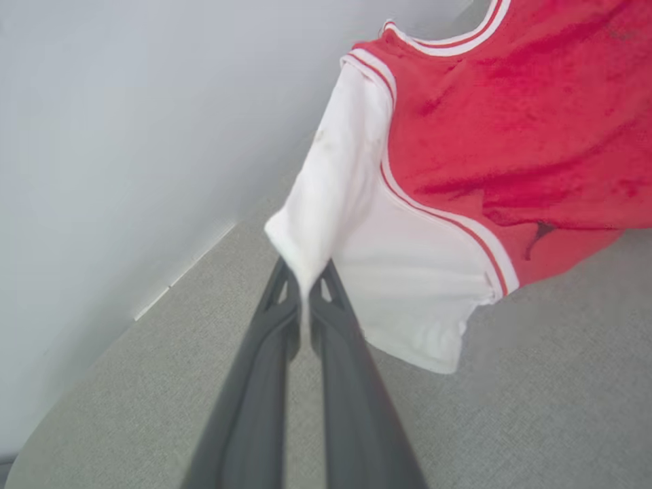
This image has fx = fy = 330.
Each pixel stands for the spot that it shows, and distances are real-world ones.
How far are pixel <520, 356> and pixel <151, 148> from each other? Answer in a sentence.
I get 49.1 centimeters.
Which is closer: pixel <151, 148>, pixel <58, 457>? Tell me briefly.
Pixel <58, 457>, it seems.
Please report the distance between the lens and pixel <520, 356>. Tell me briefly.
Estimated at 27.4 centimeters.
